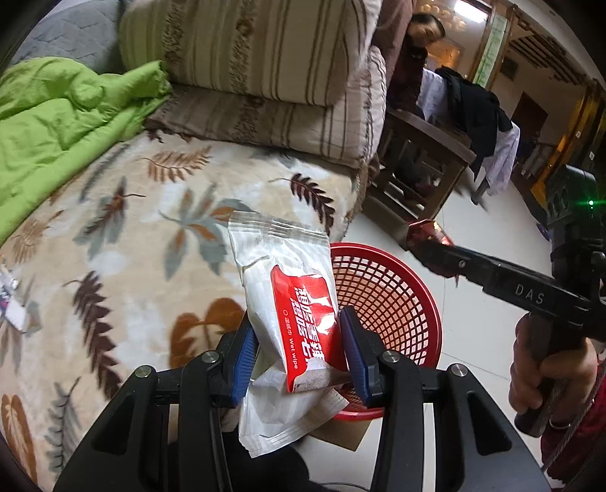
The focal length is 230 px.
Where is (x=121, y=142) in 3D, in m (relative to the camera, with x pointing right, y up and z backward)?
(-0.475, 0.290, -0.426)

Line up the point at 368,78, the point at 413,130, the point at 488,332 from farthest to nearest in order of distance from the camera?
the point at 488,332, the point at 413,130, the point at 368,78

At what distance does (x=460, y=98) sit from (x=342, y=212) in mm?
1431

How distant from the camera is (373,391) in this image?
6.3 centimetres

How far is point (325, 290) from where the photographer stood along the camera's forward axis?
0.402ft

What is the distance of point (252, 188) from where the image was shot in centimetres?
35.2

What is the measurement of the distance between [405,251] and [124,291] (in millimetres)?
983

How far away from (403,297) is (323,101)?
1.176ft

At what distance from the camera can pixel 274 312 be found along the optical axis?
0.313 ft

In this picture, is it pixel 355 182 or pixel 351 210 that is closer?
pixel 355 182

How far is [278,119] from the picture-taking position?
41.4cm

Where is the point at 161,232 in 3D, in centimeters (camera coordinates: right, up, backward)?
(-18.8, 2.7, -27.2)

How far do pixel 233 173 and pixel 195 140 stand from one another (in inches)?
7.45

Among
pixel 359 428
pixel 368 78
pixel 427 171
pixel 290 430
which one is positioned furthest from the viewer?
pixel 427 171

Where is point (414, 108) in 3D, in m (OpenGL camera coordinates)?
(0.647, 0.829, -1.036)

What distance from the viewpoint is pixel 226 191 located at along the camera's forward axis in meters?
0.341

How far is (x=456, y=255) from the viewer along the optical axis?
14.0cm

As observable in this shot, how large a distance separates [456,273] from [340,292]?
21.0 cm

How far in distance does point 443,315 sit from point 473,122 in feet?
4.165

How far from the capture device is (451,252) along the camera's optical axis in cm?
14.6

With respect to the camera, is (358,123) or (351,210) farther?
(351,210)

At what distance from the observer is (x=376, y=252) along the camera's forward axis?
11.34 inches

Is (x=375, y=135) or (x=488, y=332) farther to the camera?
(x=488, y=332)
